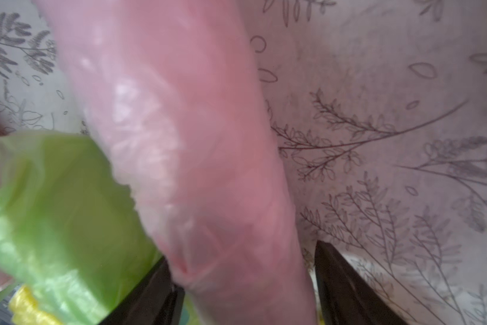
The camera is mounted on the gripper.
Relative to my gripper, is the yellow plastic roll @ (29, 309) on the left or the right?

left

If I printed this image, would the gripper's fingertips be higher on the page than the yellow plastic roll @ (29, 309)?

yes

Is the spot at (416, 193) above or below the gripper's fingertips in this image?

above

